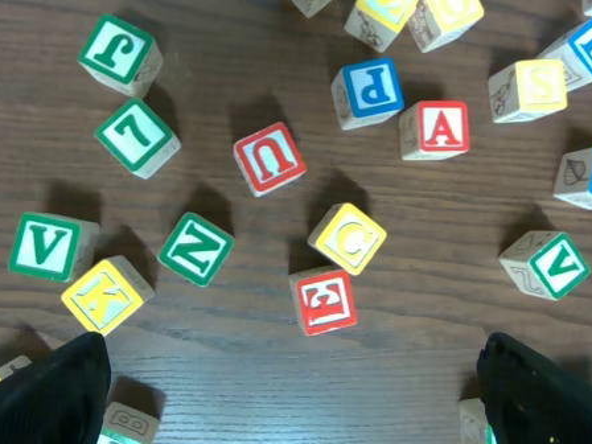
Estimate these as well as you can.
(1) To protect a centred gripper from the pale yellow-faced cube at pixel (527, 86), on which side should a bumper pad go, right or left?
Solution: right
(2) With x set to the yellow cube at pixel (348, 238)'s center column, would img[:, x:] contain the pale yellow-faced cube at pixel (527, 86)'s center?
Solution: yes
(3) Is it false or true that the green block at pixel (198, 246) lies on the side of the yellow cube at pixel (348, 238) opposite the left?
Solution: false
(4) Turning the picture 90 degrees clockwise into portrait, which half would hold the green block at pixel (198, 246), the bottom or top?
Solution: top
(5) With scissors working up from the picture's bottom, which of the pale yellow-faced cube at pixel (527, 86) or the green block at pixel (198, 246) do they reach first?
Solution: the green block
